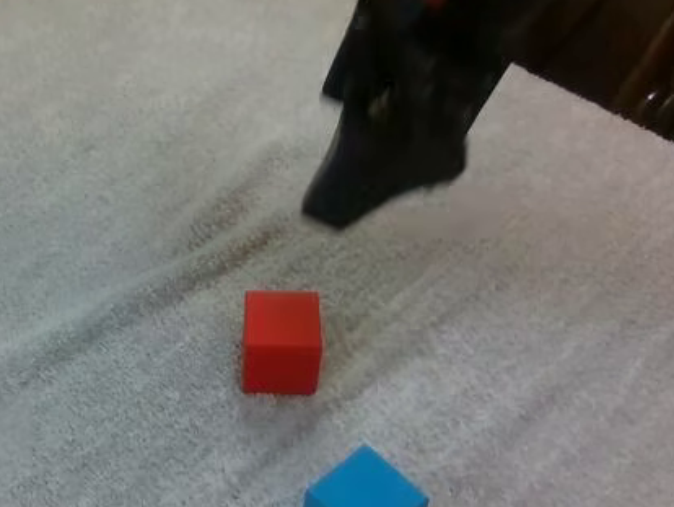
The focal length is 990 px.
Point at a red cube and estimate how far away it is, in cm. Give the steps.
Position in the image: (282, 341)
Opposite edges: (282, 290), (282, 395)
Size in the image = 395 − 290 = 105 px
Actual size ≈ 5.8 cm
Distance = focal length × actual size ÷ size in the image = 990 × 5.8 ÷ 105 = 54.7 cm
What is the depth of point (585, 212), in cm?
68.0
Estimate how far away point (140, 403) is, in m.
0.552
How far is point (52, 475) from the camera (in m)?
0.517
